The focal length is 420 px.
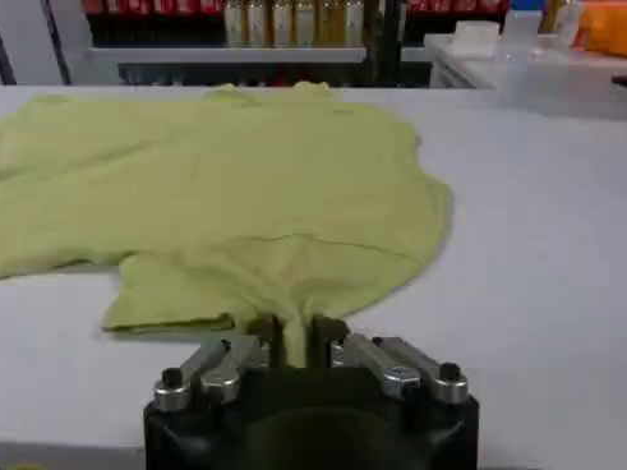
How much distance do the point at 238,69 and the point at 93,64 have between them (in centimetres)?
49.1

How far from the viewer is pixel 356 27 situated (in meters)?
1.303

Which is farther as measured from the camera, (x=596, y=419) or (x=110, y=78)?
(x=110, y=78)

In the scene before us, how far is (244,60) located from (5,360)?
1.291m

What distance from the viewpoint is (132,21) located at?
1312mm

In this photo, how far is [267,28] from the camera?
4.310 ft

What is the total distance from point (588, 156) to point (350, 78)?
1.091 metres

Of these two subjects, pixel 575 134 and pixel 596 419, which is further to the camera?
pixel 575 134

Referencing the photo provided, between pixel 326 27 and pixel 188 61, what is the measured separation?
454 millimetres

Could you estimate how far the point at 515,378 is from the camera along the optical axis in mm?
203

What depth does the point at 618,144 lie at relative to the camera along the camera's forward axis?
43.1 cm

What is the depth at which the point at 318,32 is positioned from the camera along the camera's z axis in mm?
1313

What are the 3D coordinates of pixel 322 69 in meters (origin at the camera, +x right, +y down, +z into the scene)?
(0.026, -0.533, 1.377)

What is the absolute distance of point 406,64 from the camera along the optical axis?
1.396 m

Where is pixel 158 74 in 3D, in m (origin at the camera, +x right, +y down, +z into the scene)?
(-0.507, -0.524, 1.358)

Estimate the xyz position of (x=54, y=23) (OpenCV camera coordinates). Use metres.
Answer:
(-0.758, -0.617, 1.189)

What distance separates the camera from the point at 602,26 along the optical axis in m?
0.912

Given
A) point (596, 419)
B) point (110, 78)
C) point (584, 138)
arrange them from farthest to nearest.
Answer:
1. point (110, 78)
2. point (584, 138)
3. point (596, 419)

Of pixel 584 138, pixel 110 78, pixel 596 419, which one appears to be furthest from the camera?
pixel 110 78

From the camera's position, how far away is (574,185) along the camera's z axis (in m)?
0.358

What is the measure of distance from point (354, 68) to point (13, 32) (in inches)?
63.41

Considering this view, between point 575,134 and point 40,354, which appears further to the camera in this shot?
point 575,134

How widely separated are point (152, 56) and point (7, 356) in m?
1.327
